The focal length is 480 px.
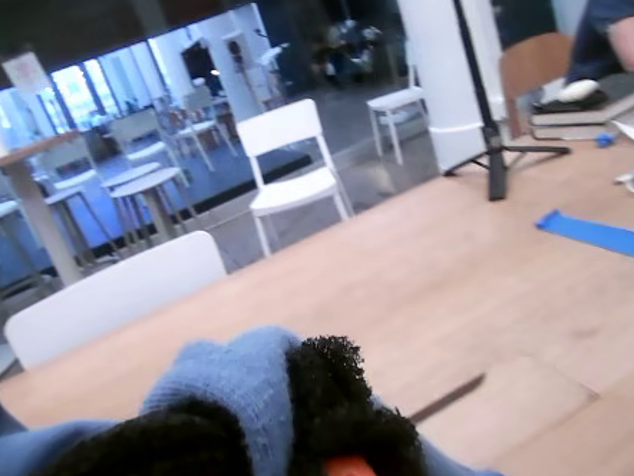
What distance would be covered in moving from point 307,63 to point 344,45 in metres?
0.317

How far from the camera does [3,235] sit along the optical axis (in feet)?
8.787

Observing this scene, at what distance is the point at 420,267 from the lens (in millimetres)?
697

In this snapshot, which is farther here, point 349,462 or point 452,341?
point 452,341

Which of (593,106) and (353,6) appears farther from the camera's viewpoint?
(353,6)

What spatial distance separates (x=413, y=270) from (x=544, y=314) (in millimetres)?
190

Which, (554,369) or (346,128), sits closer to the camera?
(554,369)

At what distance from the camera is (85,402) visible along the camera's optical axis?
647 millimetres

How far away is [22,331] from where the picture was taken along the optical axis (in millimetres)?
798

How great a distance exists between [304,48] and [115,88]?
52.47 inches

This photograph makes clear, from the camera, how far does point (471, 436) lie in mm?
420

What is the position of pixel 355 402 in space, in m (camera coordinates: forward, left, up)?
(0.091, -0.006, -0.029)

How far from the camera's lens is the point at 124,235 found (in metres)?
2.687

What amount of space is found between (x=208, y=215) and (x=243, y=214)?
23.3cm

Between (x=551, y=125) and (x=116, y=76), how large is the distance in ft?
8.337

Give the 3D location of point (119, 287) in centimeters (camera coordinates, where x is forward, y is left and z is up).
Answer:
(85.8, 35.8, -9.2)

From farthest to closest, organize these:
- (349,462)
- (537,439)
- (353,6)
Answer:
(353,6) → (537,439) → (349,462)

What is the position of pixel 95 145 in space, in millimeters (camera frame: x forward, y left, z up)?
(2829, 1368, 568)

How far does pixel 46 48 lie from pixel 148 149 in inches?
32.81

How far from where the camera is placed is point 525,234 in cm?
68.9

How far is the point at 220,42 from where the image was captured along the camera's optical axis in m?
3.032

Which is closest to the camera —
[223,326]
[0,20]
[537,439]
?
[537,439]

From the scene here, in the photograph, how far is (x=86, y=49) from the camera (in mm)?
2644
